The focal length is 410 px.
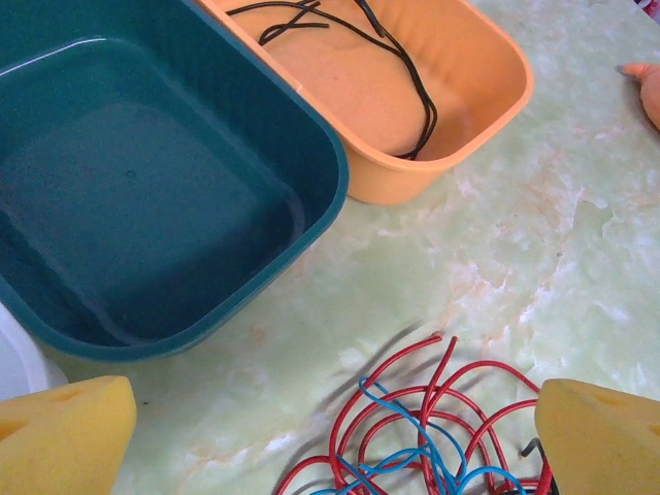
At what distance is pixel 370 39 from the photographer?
0.344m

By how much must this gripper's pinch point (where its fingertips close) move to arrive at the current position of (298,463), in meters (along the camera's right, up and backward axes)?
(-0.017, -0.079, -0.107)

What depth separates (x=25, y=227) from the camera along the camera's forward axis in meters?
0.224

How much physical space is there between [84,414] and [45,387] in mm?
89

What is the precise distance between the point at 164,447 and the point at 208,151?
17.7 centimetres

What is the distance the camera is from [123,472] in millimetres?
191

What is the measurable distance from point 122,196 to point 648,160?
0.430 m

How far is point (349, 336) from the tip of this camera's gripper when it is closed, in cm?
14.7

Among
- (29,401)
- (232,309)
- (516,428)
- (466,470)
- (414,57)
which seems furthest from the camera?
(414,57)

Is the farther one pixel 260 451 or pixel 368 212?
pixel 368 212

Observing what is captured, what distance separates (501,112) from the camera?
0.275 m

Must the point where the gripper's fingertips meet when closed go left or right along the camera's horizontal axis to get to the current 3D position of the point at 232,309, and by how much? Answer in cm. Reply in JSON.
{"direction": "left", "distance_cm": 4.1}

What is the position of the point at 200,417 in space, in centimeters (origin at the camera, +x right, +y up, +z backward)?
(-6.7, -8.8, -20.7)

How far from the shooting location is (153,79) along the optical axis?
283mm

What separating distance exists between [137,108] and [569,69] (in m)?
0.393

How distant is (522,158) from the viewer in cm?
33.0

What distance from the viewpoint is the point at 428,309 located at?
258mm

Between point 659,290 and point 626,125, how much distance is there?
0.166m

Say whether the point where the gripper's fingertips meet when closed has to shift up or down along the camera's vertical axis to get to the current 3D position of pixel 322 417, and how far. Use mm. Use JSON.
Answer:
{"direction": "down", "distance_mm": 62}

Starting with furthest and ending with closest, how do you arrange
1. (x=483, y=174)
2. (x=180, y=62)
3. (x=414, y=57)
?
(x=414, y=57) > (x=483, y=174) > (x=180, y=62)

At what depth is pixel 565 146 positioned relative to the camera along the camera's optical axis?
13.61 inches

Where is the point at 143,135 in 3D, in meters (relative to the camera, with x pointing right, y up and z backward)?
(-0.122, 0.073, -0.264)

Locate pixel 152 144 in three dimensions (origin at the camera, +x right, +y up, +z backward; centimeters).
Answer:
(-11.6, 6.7, -26.3)

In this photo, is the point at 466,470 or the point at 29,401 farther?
the point at 466,470

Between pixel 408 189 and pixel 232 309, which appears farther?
pixel 408 189

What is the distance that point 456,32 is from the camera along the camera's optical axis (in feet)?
0.999

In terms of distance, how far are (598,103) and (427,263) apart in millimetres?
263
